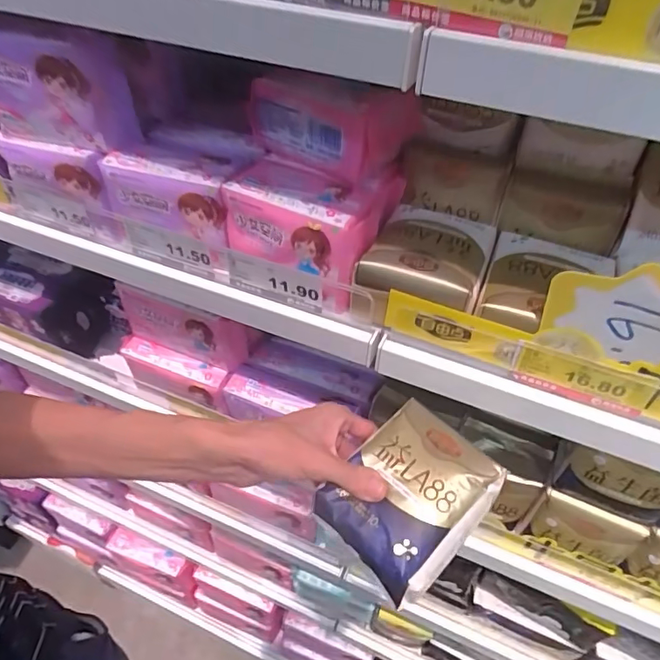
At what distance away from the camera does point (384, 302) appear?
1.276ft

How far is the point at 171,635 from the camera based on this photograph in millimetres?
1217

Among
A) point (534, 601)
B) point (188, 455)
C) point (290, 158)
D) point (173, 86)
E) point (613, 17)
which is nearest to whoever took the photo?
point (613, 17)

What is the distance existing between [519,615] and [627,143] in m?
0.563

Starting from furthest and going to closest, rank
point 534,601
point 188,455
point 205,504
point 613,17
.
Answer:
1. point 205,504
2. point 534,601
3. point 188,455
4. point 613,17

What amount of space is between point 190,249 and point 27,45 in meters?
0.188

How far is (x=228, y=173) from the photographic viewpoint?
419 mm

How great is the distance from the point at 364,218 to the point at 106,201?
0.241 meters

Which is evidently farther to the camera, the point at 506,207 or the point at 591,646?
the point at 591,646

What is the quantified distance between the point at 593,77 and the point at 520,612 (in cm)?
62.8

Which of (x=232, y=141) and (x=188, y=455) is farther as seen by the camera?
(x=232, y=141)

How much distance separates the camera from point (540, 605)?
58.7cm

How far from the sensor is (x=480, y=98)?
0.245 meters

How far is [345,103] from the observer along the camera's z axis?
37.3 centimetres

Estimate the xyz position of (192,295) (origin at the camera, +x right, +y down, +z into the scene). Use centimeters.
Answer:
(-12.5, -3.1, 45.7)

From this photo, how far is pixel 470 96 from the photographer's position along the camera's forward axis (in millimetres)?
246

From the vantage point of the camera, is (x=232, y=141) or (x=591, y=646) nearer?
(x=232, y=141)

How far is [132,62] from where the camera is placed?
0.451m

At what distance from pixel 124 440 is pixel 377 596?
20.64 inches

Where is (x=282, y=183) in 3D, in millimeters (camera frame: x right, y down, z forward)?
(-38, -118, 401)

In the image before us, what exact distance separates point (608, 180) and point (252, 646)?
3.716 ft

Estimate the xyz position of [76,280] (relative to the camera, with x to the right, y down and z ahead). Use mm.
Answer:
(-348, -69, 694)

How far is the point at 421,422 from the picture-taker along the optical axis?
382mm
